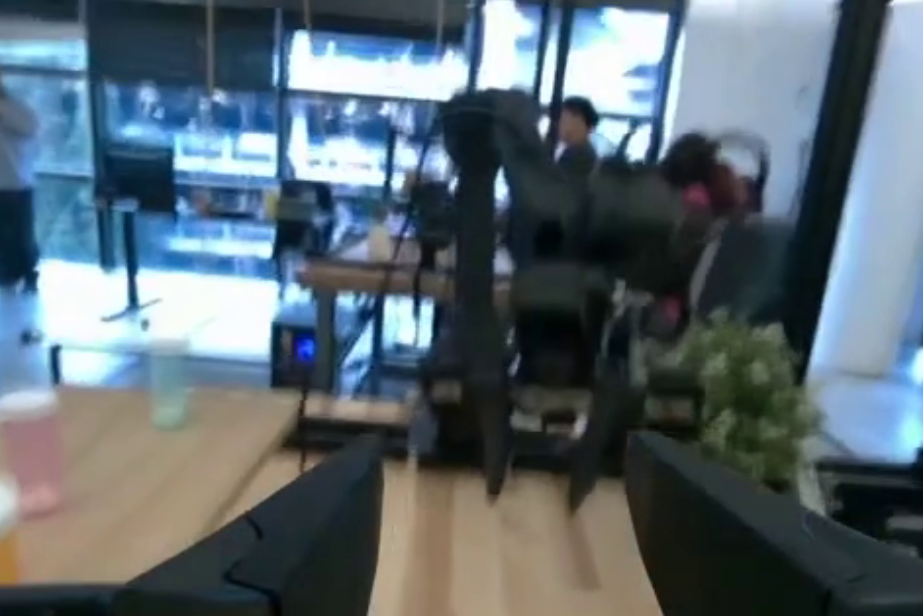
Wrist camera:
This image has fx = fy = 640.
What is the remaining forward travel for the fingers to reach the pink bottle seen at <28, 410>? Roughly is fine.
19cm
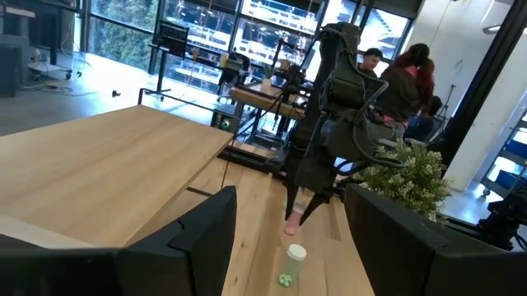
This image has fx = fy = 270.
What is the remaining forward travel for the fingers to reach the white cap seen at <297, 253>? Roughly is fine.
21cm
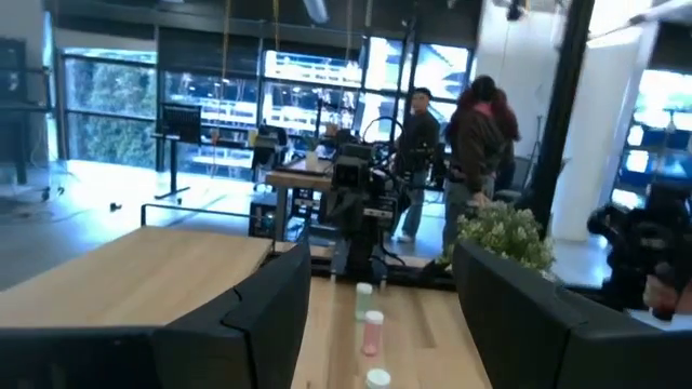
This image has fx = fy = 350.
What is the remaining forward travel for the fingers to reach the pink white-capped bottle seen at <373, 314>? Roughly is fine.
33cm
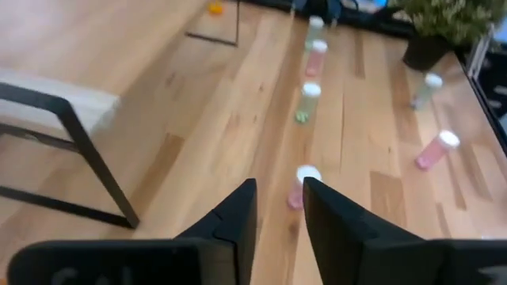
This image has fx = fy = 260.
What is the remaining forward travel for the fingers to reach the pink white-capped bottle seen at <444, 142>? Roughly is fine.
23cm
